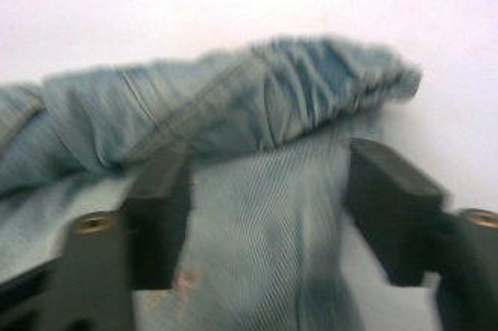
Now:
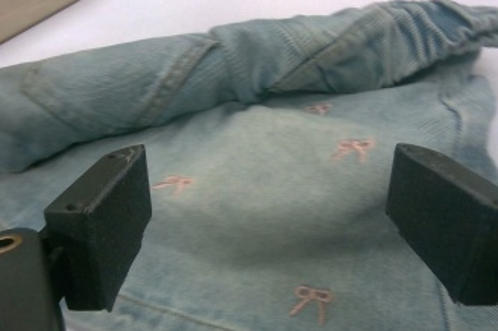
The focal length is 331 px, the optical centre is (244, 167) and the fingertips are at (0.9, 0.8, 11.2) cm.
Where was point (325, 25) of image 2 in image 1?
[178, 81]
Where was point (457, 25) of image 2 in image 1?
[345, 76]
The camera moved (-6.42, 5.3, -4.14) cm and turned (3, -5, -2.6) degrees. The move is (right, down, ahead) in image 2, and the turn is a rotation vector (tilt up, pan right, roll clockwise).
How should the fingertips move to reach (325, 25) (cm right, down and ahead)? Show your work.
Same point in image 1: (178, 81)
Lens distortion: small
Corrected for the turn = (178, 81) rotated by (-3, 5, 2.6) degrees = (212, 98)
Parallax in x = 212 − 325 = -113 px
Pixels from centre = 212 − 244 = -32 px
Depth = (focal length × move right − pixels from centre × move ahead) / parallax = (331 × (-6.42) − (-32) × (-4.14)) / (-113) = (-2125.02 − 132.48) / (-113) = -2257.5 / (-113) = 20.0 cm
Right of the camera = (x − centre x) × depth / focal length = (325 − 244) × 20.0 / 331 = 4.9 cm
Down from the camera = (y − centre y) × depth / focal length = (25 − 167) × 20.0 / 331 = -8.6 cm
Offset = (right, down, depth) − fingertips = (4.9, -8.6, 20.0) − (0.9, 0.8, 11.2) = (4.0, -9.4, 8.8) cm
Would the fingertips close on that exact spot? no
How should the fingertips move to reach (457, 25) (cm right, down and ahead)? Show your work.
Same point in image 1: (345, 76)
Lens distortion: small
Corrected for the turn = (345, 76) rotated by (-3, 5, 2.6) degrees = (380, 97)
Parallax in x = 380 − 457 = -77 px
Pixels from centre = 380 − 244 = 136 px
Depth = (focal length × move right − pixels from centre × move ahead) / parallax = (331 × (-6.42) − 136 × (-4.14)) / (-77) = (-2125.02 − (-563.04)) / (-77) = -1561.98 / (-77) = 20.3 cm
Right of the camera ≈ 13.2 cm
Down from the camera ≈ -8.9 cm
Offset = (right, down, depth) − fingertips = (13.2, -8.9, 20.3) − (0.9, 0.8, 11.2) = (12.3, -9.7, 9.1) cm
Would the fingertips close on that exact spot? no
